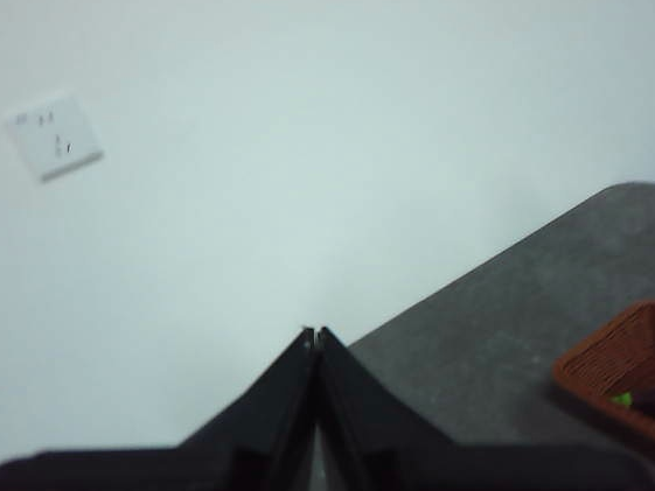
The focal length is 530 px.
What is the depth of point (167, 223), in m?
0.784
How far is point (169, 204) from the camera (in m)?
0.780
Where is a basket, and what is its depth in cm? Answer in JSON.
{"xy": [624, 366], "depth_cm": 66.4}
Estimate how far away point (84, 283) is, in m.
0.753
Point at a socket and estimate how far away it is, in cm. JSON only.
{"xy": [51, 137], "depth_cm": 70.2}
